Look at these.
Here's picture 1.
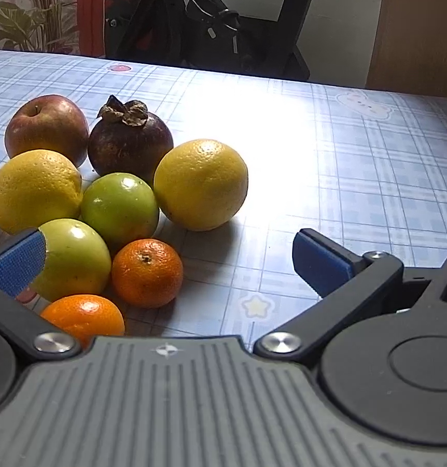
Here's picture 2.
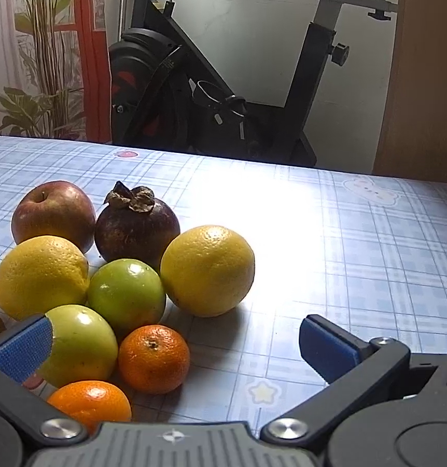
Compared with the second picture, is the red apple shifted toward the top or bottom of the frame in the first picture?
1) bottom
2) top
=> 2
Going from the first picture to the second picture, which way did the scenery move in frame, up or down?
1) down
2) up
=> 1
